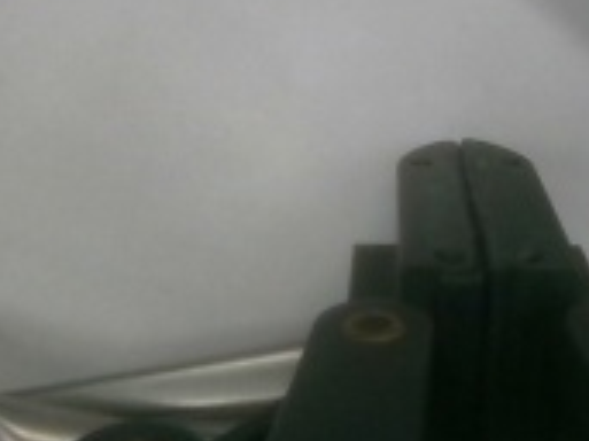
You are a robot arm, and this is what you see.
The range from the camera to the point at [49, 1] is 12.1 centimeters.
The range from the camera to the point at [15, 318] is 12.1 centimeters.
The range from the camera to the point at [573, 342] is 6.7 centimeters.
The range from the camera to the point at [363, 373] is 6.5 centimeters.
The range from the camera to the point at [25, 132] is 12.1 centimeters.
The range from the camera to the point at [456, 298] is 7.4 centimeters.
The depth of the point at [559, 160] is 10.8 centimeters.
The real-world distance between the point at [49, 1] and the point at [15, 318] is approximately 4.9 centimeters.
